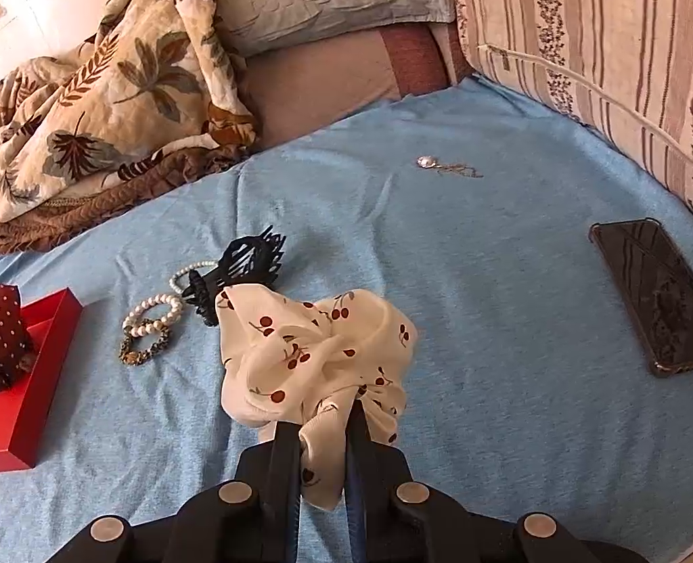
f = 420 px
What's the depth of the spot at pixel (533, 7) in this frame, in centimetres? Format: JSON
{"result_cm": 40.6}
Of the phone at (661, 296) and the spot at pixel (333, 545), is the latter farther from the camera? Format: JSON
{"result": false}
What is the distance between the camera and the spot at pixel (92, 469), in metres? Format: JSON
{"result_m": 0.268}
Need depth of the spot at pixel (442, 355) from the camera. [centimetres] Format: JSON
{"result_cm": 28.1}
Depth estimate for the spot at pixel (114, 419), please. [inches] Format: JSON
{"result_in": 12.1}
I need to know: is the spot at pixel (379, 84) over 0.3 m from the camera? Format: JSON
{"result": true}
